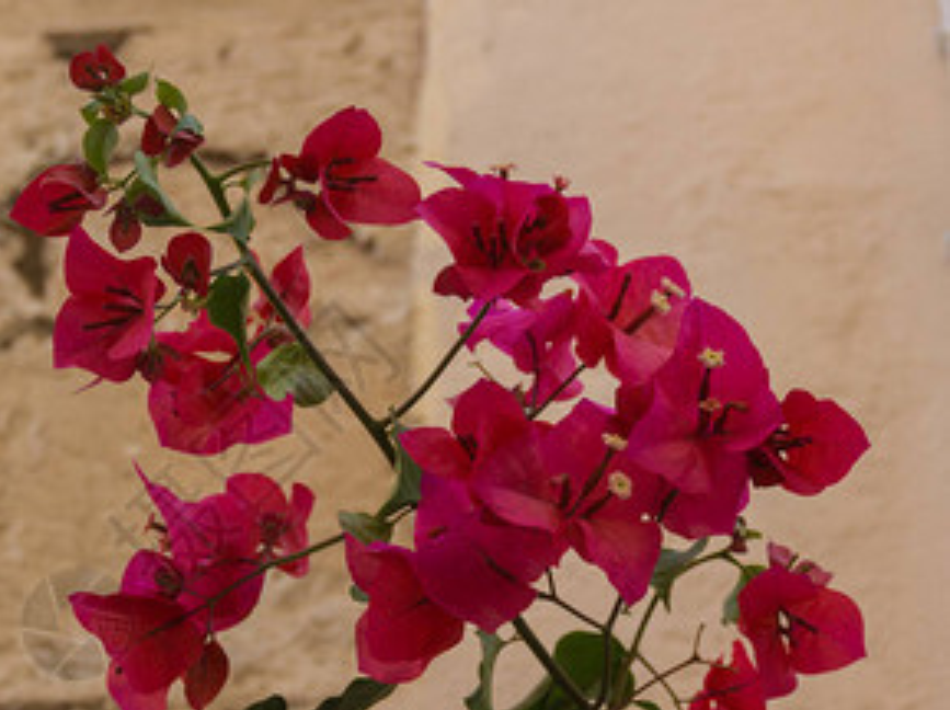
### How far does the camera sit from the pink bract at pixel (343, 179) (m)? Just the number.
0.896

### How far does the camera sit from the magenta bougainvillea flower at pixel (192, 590) (m)? Just the number.
0.879

### How far does the camera sit from the green stem at pixel (294, 320) (m)? Just the number.
0.901

### How far does the camera sit from the flower cluster at pixel (498, 458) (m)? Just the number.
0.825

